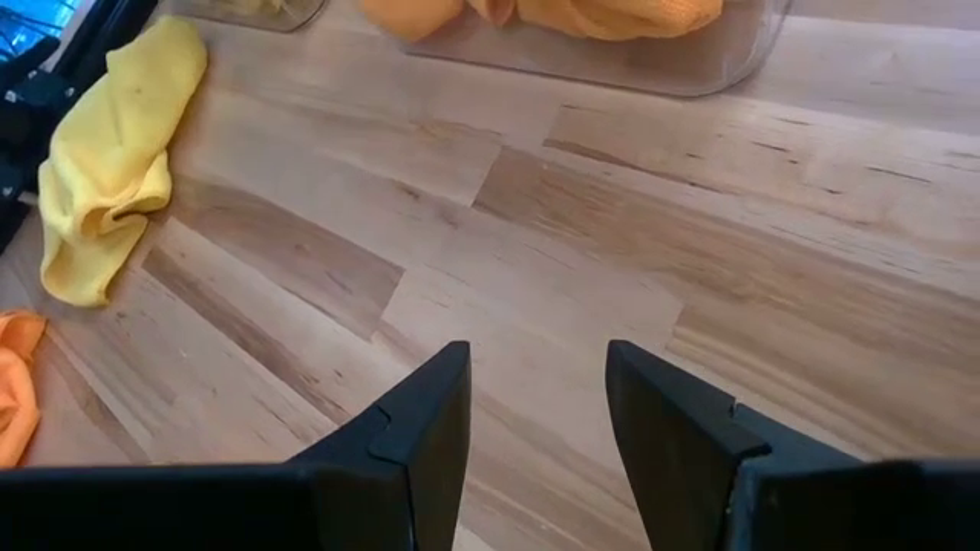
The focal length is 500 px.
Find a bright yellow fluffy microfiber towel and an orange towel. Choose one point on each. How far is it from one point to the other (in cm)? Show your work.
Bright yellow fluffy microfiber towel: pixel (103, 176), depth ≈ 38.1 cm
Orange towel: pixel (22, 326), depth ≈ 39.4 cm
Offset in the image plane ≈ 13.9 cm
Depth offset = 39.4 - 38.1 = 1.3 cm
Total distance = √(offset in the image plane² + depth offset²) = √(13.9² + 1.3²) = 14.0 cm
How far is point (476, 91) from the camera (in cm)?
28.9
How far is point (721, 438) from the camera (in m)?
0.064
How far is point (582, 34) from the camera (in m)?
0.224
